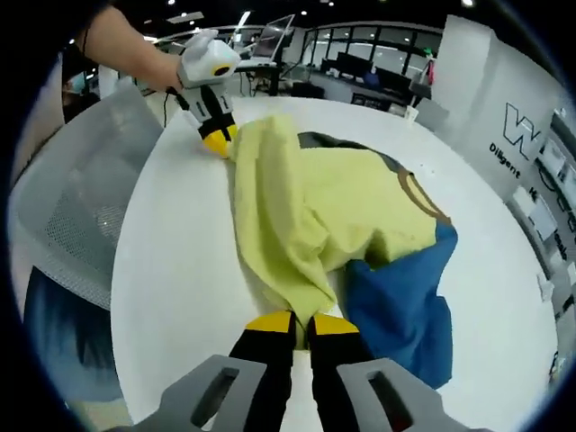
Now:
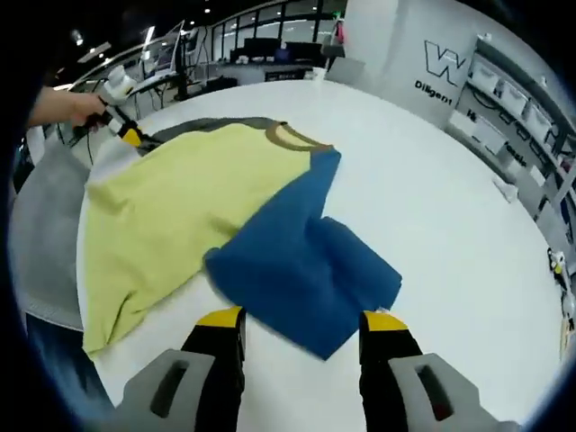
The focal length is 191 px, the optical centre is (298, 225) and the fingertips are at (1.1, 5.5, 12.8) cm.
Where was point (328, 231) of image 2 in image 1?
[437, 308]
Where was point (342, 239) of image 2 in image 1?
[442, 321]
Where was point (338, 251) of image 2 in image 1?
[434, 325]
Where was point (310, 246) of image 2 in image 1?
[424, 312]
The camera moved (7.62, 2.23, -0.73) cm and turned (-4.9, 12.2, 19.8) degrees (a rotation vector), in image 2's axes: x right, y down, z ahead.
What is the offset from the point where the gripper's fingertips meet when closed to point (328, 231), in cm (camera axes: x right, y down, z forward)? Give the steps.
In image 1: (437, 308)
Lens distortion: too large to triangulate
Depth ≈ 17.0 cm
Right of the camera = (x - centre x) · depth / focal length = (328 - 298) · 17.0 / 191 = 2.7 cm
Down from the camera = (y - centre y) · depth / focal length = (231 - 225) · 17.0 / 191 = 0.5 cm
Offset = (right, down, depth) - fingertips = (2.7, 0.5, 17.0) - (1.1, 5.5, 12.8) = (1.6, -5.0, 4.2) cm
Would the fingertips close on that exact spot? no
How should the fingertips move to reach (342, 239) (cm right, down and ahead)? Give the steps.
In image 1: (442, 321)
Lens distortion: too large to triangulate
Depth ≈ 16.6 cm
Right of the camera = (x - centre x) · depth / focal length = (342 - 298) · 16.6 / 191 = 3.8 cm
Down from the camera = (y - centre y) · depth / focal length = (239 - 225) · 16.6 / 191 = 1.2 cm
Offset = (right, down, depth) - fingertips = (3.8, 1.2, 16.6) - (1.1, 5.5, 12.8) = (2.7, -4.3, 3.8) cm
Would the fingertips close on that exact spot? no
